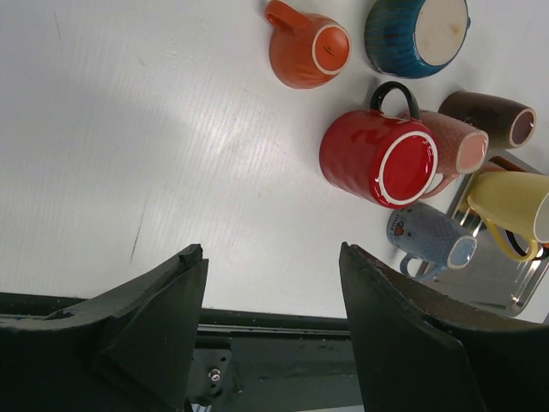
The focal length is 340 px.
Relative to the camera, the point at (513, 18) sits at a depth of 40.8 centimetres.
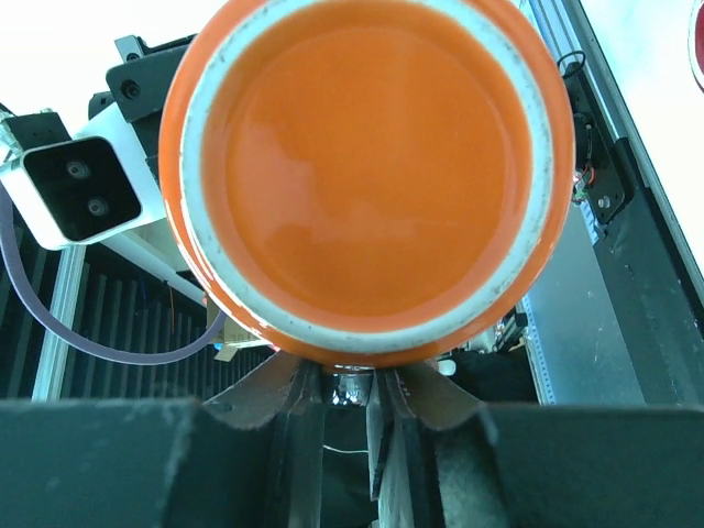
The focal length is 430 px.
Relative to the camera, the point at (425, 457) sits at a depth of 4.7 centimetres.
